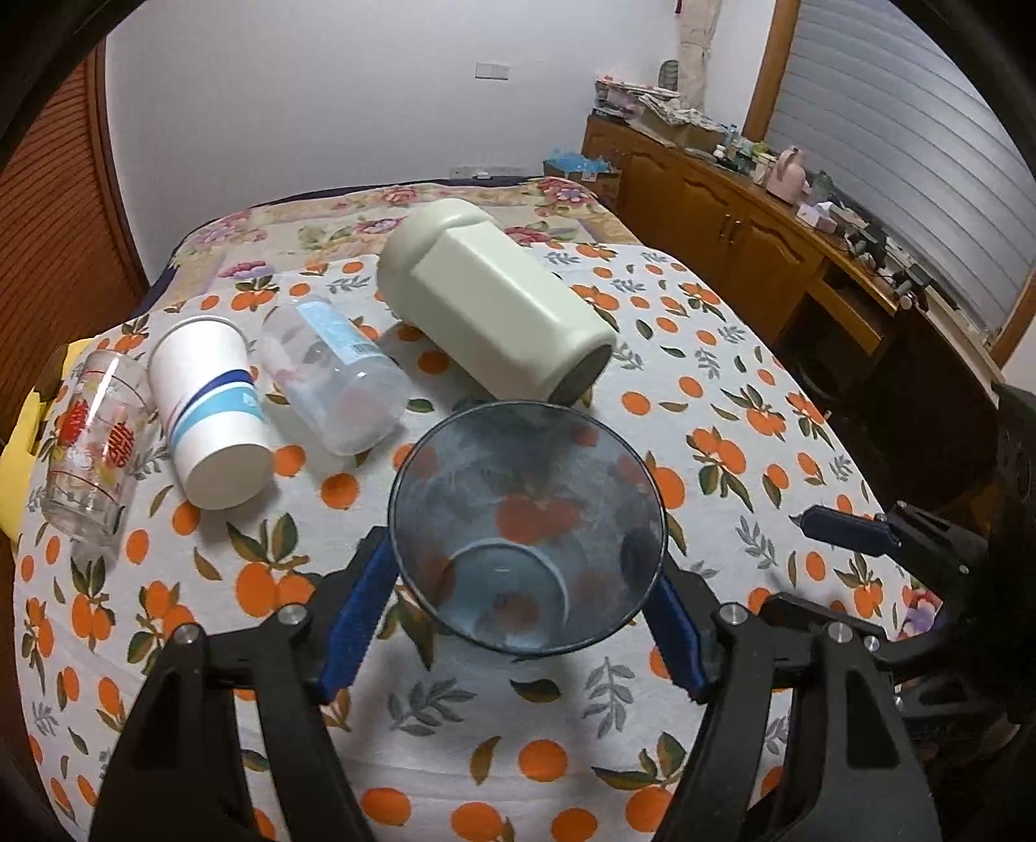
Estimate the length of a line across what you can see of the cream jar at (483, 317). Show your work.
True span ≈ 7.3 cm
Edge pixels: (449, 356), (536, 258)
Span in the image = √((536 − 449)² + (356 − 258)²) = 131 px
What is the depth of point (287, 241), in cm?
83.6
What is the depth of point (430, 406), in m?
0.231
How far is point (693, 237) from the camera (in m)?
1.395
